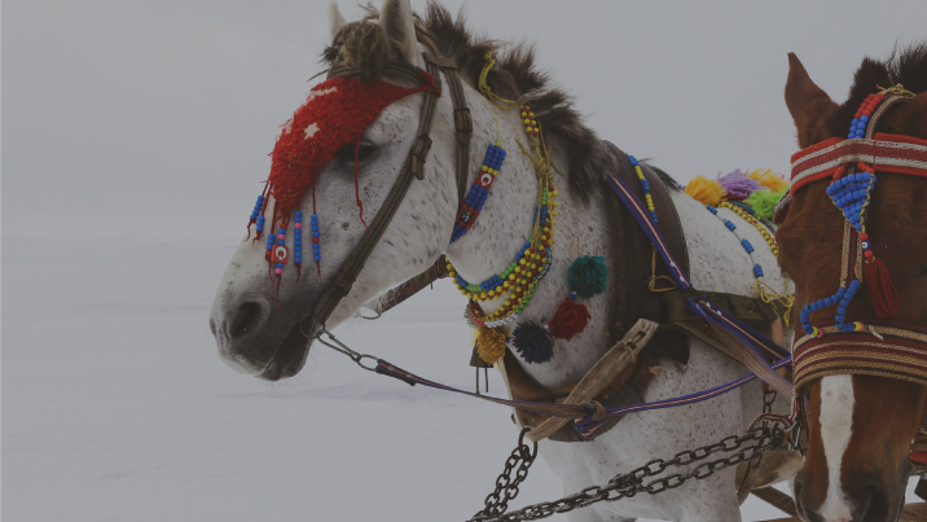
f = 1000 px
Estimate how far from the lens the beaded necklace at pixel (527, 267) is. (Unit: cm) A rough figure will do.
160cm
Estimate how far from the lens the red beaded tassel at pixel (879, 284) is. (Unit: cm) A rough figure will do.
110cm
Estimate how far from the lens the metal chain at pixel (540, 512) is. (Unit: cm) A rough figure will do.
154cm
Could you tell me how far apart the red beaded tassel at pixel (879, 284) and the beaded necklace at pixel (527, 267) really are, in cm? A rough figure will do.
63cm
